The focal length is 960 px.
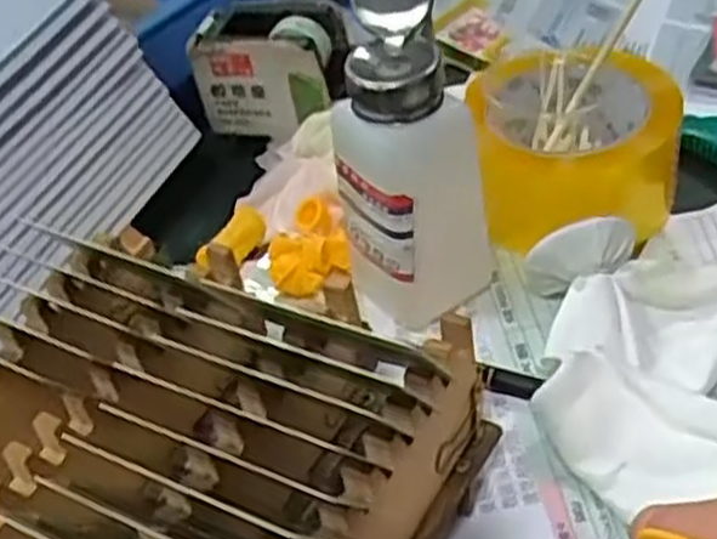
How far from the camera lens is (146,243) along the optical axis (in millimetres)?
425

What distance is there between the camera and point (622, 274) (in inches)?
16.55

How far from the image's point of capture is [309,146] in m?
0.533

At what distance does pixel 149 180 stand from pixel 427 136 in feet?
0.642

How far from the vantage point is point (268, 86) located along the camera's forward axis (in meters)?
0.528

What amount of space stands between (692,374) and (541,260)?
0.262 feet

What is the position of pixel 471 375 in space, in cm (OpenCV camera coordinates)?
(4.2, 3.9, 35.1)

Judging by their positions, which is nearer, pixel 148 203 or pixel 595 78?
pixel 595 78

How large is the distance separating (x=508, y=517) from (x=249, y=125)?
0.284 metres

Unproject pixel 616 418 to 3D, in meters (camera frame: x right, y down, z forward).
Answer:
(0.100, 0.058, 0.368)

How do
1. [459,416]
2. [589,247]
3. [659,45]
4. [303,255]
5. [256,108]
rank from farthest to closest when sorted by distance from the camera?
[659,45] > [256,108] > [303,255] > [589,247] > [459,416]

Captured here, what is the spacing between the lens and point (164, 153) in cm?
53.3

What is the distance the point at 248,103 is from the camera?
1.775 ft

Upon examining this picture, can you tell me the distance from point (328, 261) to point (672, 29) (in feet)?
0.895

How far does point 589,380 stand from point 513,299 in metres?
0.084

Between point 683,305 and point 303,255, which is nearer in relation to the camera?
point 683,305

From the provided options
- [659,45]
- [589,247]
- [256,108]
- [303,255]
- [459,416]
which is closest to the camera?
[459,416]

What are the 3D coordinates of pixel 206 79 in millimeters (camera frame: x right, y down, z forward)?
(-84, -105, 536)

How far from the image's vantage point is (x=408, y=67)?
1.284ft

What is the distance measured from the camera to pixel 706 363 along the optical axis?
38.7 centimetres

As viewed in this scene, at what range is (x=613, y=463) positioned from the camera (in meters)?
0.367

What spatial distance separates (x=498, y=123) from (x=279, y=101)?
0.130 meters

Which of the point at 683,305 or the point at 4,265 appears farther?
the point at 4,265
